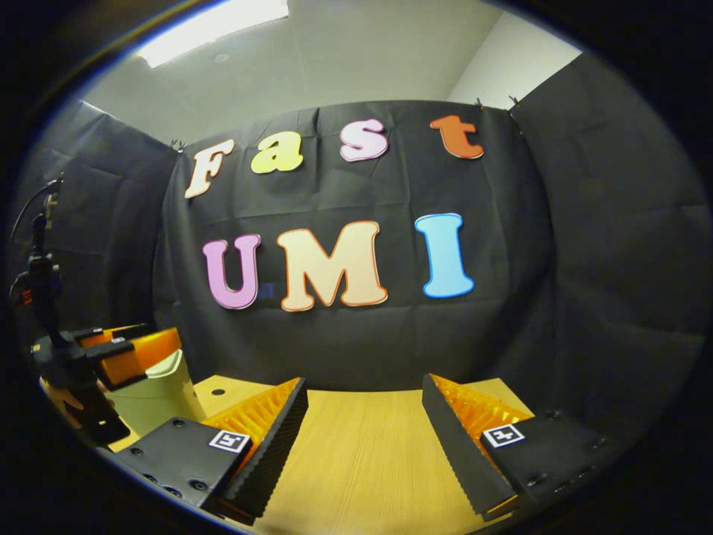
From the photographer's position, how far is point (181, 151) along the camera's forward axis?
1043 millimetres

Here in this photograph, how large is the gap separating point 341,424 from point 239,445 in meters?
0.585

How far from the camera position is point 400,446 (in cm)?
38.5

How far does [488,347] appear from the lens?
0.653 metres

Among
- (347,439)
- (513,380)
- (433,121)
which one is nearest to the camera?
(347,439)

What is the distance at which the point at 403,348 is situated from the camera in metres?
0.688

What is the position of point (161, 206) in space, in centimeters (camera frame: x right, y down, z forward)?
(-104.9, -41.6, 96.7)

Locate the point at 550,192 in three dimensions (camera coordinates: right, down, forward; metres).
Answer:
(0.723, -0.346, 0.662)

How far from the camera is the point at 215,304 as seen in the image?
2.715ft

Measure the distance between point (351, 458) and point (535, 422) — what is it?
0.485m

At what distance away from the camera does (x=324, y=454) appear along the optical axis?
0.371 meters

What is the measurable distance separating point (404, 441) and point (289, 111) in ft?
5.130

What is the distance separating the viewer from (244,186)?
2.947ft

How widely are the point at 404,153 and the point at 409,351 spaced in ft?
2.604

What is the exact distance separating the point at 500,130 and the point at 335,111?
2.477ft

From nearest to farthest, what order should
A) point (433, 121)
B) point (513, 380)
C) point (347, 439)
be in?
point (347, 439)
point (513, 380)
point (433, 121)

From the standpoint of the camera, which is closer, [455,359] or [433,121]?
[455,359]

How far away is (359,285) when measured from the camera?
0.736 metres

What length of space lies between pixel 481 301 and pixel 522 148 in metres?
0.777

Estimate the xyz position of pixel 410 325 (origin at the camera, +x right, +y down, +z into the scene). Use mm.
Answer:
(161, 189, 692)

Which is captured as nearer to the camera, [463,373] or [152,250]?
[463,373]

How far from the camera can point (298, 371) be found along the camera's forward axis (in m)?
0.741

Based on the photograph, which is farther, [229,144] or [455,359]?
[229,144]
